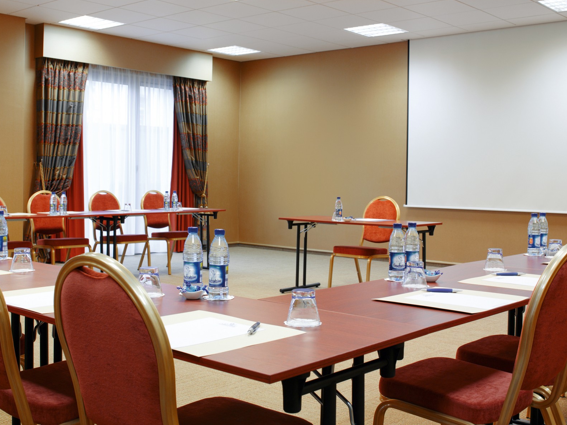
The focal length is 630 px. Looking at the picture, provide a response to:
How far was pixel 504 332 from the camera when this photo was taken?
4.52 metres

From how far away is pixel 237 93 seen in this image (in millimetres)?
10143

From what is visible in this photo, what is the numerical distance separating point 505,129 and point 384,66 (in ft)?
6.33

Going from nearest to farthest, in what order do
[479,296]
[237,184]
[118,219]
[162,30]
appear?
[479,296], [118,219], [162,30], [237,184]

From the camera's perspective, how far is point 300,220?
20.3ft

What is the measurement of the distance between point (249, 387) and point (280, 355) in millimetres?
2000

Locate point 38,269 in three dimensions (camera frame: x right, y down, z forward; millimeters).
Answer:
(-1076, 252, 2762)

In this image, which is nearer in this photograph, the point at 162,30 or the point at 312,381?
the point at 312,381

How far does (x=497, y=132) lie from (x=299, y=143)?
3019 mm

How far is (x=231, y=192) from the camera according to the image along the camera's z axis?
33.2ft

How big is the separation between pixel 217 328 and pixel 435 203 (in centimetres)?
687

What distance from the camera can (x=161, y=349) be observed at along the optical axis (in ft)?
3.99

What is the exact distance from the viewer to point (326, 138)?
918 cm

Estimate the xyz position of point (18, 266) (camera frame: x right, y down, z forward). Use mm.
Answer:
(-1132, 232, 2680)

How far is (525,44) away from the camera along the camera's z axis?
7307 millimetres

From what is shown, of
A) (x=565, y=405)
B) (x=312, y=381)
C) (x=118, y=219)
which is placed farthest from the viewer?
(x=118, y=219)

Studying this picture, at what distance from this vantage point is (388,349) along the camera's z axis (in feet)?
5.38

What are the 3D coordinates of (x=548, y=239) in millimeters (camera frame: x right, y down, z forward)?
(3090, 311, 7300)

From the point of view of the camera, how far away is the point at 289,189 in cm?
964

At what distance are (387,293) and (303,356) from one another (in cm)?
98

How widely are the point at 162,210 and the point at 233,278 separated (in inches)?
42.8

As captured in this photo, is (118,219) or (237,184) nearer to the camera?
(118,219)
